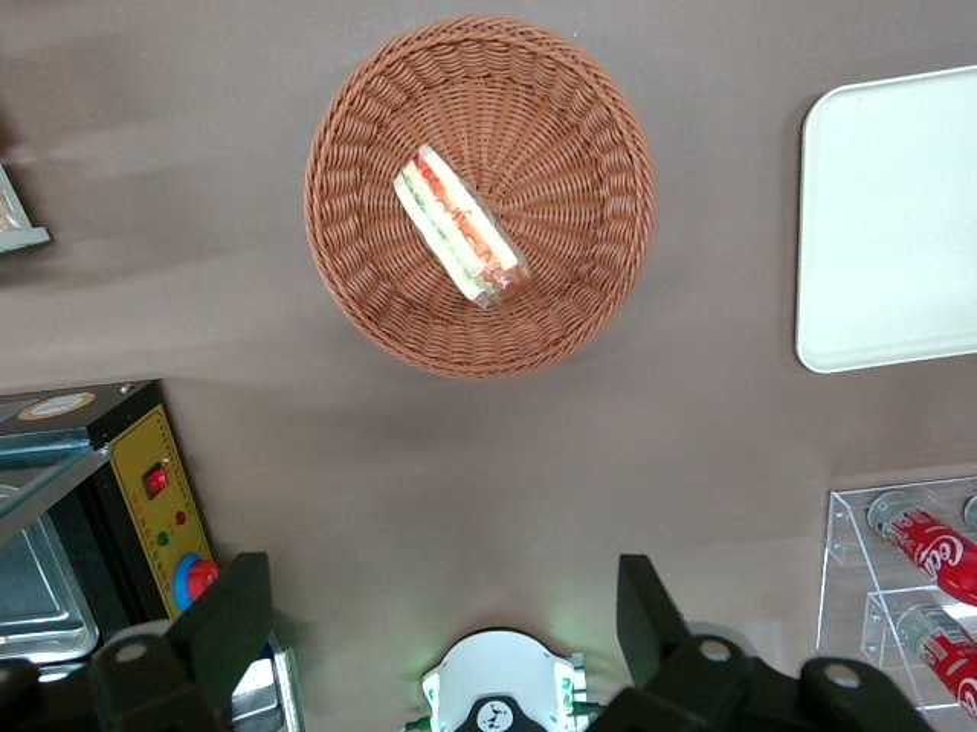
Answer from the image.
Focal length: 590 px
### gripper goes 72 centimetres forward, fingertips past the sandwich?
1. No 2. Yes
2

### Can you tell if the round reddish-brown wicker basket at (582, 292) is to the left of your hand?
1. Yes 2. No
2

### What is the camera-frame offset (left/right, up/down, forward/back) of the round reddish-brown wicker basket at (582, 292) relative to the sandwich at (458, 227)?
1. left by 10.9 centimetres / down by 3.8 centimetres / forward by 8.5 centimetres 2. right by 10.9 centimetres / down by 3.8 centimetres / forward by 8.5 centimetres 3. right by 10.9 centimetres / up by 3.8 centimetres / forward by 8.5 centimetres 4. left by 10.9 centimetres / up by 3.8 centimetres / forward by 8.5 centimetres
2

